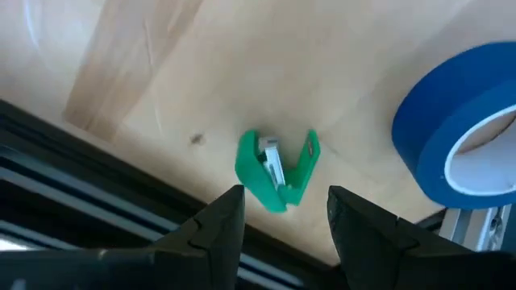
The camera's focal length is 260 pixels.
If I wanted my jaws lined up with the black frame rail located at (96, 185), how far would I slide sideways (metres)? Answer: It comes to 0.09 m to the left.
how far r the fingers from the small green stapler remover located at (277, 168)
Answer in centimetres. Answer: 1 cm in a straight line.
